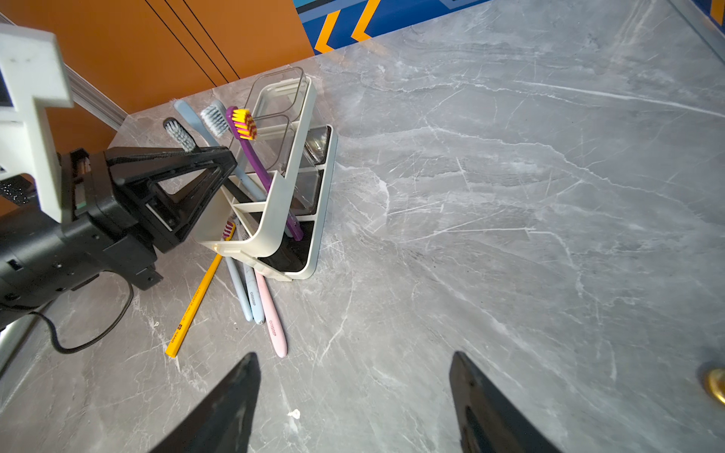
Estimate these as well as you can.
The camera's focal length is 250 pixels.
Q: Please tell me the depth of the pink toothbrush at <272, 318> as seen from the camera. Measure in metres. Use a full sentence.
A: Seen from the camera, the pink toothbrush at <272, 318> lies at a depth of 0.303 m.
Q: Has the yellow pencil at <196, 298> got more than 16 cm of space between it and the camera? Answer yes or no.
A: yes
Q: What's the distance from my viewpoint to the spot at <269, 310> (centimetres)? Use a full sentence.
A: Relative to the camera, the spot at <269, 310> sits at a depth of 30.8 cm.
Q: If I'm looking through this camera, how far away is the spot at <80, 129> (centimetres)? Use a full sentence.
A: In this image, the depth of the spot at <80, 129> is roughly 65.2 cm.
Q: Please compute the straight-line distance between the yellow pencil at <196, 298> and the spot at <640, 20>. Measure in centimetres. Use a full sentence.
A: A string stretched from the yellow pencil at <196, 298> to the spot at <640, 20> would measure 68.7 cm.
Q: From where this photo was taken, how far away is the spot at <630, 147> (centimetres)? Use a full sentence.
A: The spot at <630, 147> has a depth from the camera of 26.8 cm.
